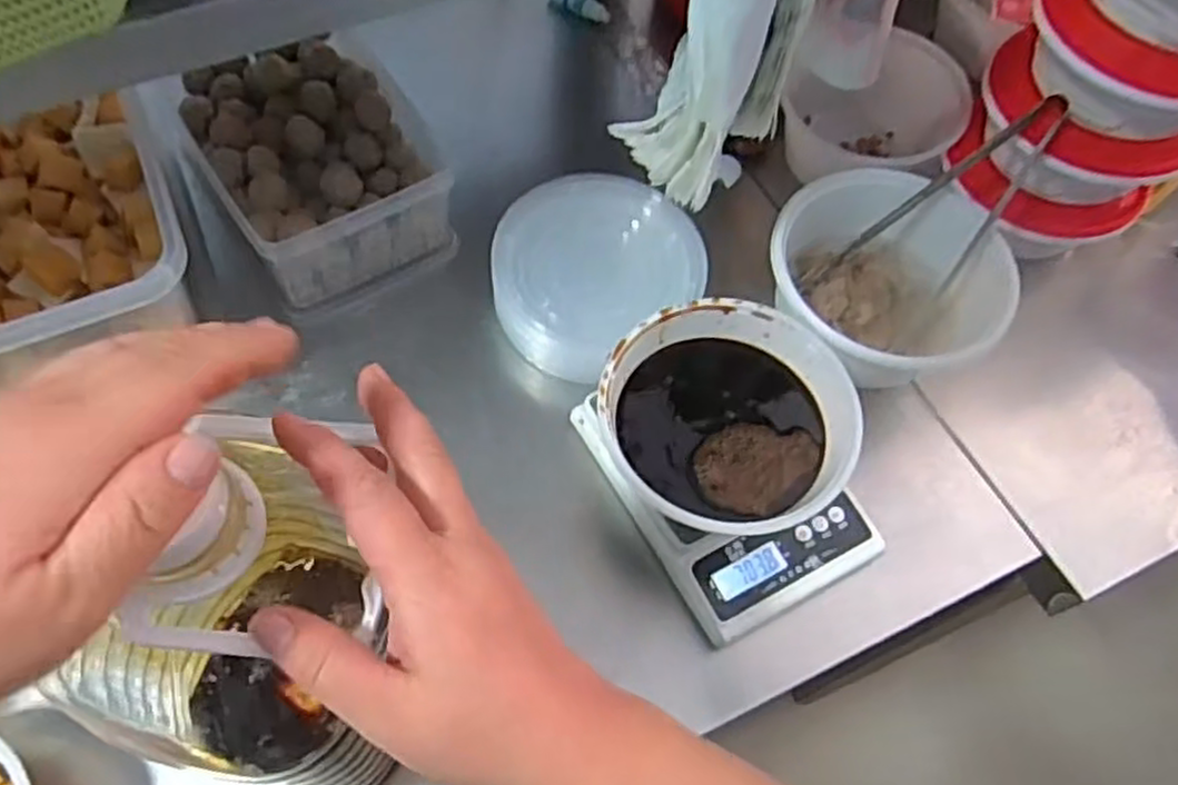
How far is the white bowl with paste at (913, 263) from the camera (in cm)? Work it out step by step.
Edges: (772, 274), (1020, 274)
True size ≈ 20.4 cm
Size in pixels = 1020 - 772 = 248 px
Focal length ≈ 810 px
Depth = focal length · true size / size in pixels = 810 · 20.4 / 248 = 66.6 cm
